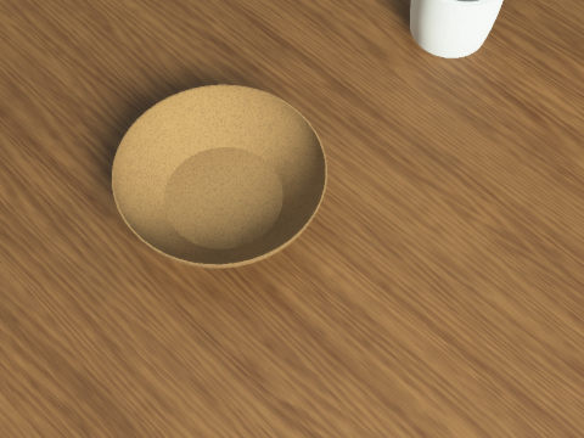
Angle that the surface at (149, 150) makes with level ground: 47 deg
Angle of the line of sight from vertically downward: 29 deg
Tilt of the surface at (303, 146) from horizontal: 53 deg
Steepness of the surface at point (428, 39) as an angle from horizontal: 83 deg
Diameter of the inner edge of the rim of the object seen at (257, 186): 135mm
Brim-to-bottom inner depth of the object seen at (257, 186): 34mm
